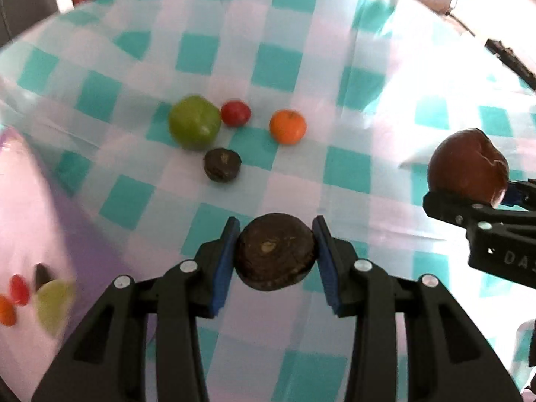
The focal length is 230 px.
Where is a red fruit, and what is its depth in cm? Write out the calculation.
Location: (235, 112)
Opposite edges: (235, 99), (235, 127)
Size in the image = 127 − 99 = 28 px
Physical size ≈ 3.3 cm
Distance from the camera = focal length × physical size / size in the image = 230 × 3.3 / 28 = 27.1 cm
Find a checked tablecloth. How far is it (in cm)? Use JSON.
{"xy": [353, 160], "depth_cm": 25.5}
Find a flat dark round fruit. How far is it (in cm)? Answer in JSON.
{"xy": [276, 251], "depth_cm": 9.6}
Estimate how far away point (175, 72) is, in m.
0.28
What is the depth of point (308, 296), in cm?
16.9
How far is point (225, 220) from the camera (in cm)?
20.5
